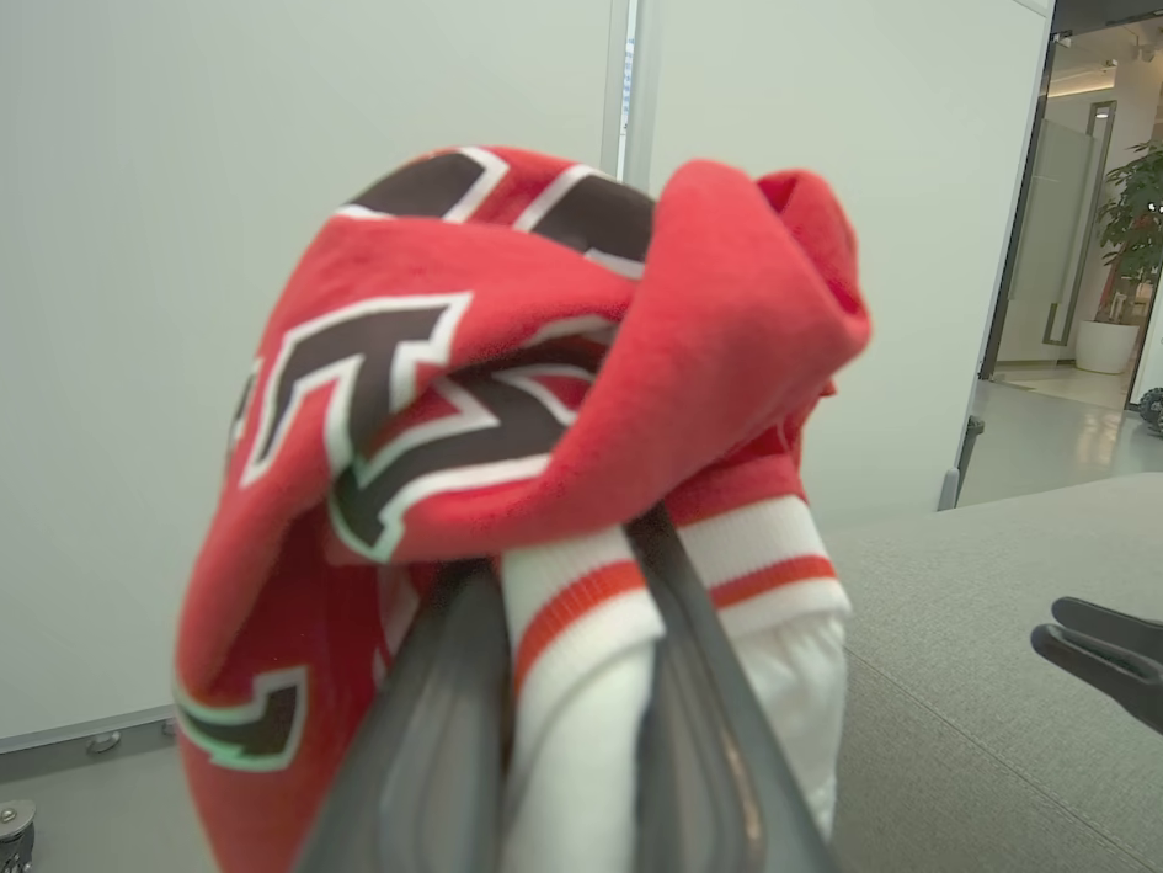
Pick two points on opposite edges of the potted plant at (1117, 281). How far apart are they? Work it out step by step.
True size ≈ 151.7 cm
Edges: (1096, 371), (1152, 140)
Apparent size = √((1152 - 1096)² + (371 - 140)²) = 238 px
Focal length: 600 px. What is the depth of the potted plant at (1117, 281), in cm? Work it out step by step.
Depth = focal length · true size / apparent size = 600 · 151.7 / 238 = 382.4 cm
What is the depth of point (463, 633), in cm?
6.8
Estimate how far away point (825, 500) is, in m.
1.24
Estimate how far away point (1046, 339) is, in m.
4.23
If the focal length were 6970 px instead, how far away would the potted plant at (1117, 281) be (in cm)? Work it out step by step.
Depth = focal length · true size / apparent size = 6970 · 151.7 / 238 = 4442.6 cm
